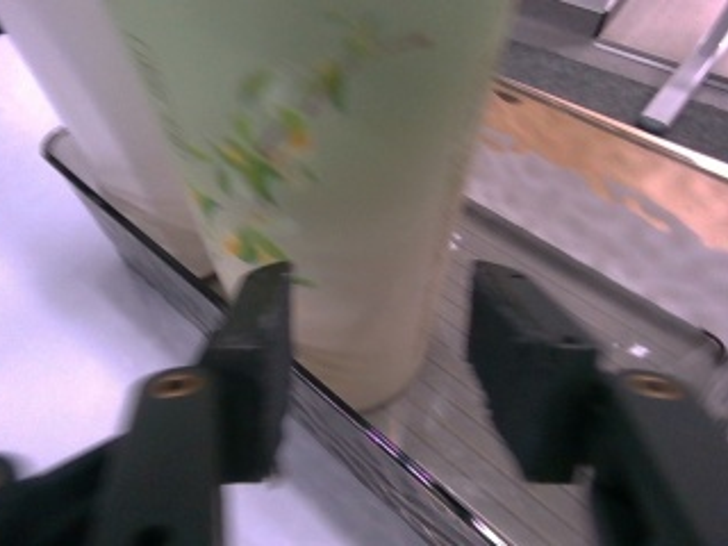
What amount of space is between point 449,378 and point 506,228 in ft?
0.294

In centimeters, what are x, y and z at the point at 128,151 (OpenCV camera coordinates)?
(-8.0, -4.2, 16.4)

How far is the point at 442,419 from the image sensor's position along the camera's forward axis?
206 mm

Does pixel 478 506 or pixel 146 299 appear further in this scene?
pixel 146 299

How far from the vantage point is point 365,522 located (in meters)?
0.186

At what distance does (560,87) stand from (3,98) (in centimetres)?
131.2

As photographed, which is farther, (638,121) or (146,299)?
(638,121)

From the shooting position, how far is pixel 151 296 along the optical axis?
0.241 meters

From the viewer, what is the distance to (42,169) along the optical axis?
0.955 ft

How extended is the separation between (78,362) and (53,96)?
0.122 meters

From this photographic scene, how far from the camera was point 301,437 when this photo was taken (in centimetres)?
20.3

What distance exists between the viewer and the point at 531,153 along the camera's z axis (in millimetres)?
228

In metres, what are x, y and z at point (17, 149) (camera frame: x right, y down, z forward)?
(-0.221, -0.079, 0.302)

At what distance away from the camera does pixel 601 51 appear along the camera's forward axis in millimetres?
1405

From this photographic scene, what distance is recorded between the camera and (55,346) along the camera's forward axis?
226mm

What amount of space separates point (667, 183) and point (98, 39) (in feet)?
0.667

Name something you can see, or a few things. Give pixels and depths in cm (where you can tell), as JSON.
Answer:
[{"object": "tray", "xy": [199, 296], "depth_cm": 16.4}, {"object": "green bottle", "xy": [335, 160]}]

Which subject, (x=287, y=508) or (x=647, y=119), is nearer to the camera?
(x=287, y=508)
